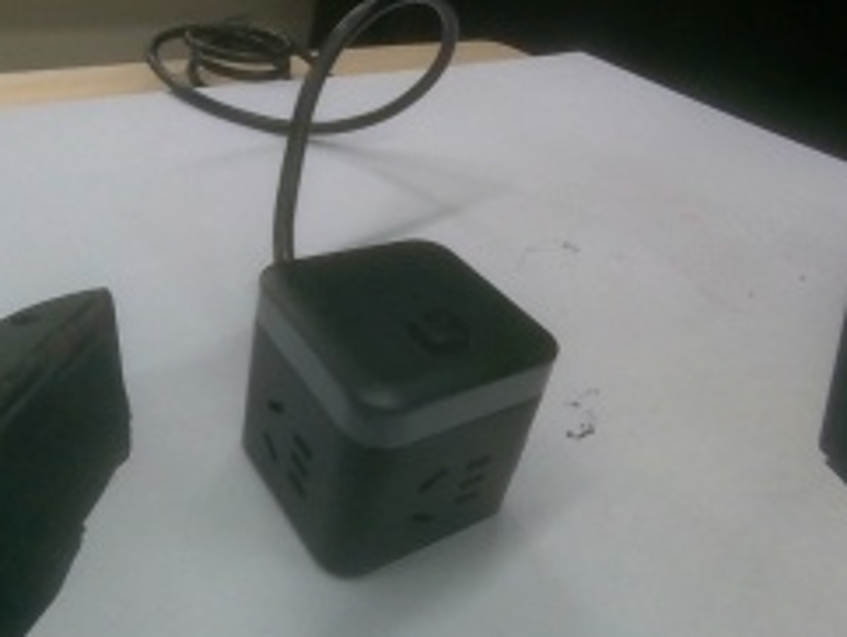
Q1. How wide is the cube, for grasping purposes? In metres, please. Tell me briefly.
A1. Looks like 0.072 m.

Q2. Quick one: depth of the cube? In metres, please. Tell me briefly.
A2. 0.160 m from the camera.

